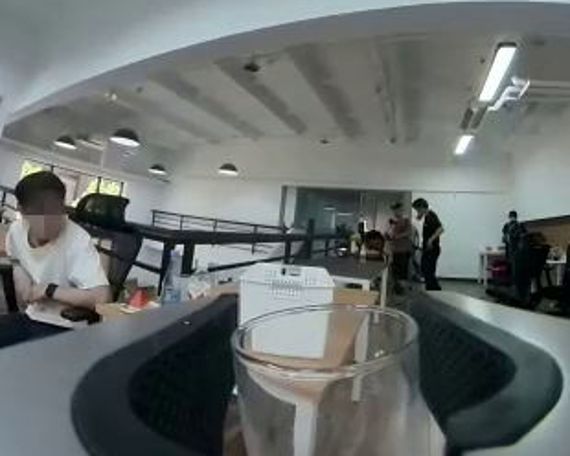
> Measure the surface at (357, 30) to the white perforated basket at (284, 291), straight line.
It's about 1.30 meters.
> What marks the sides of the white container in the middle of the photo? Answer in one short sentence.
Its sides have rows of small holes.
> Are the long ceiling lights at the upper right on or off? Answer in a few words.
They are on.
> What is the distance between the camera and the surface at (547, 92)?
Looks like 2.10 meters.
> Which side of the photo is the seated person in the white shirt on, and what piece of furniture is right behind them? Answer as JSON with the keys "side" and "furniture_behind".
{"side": "left", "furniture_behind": "black office chair"}
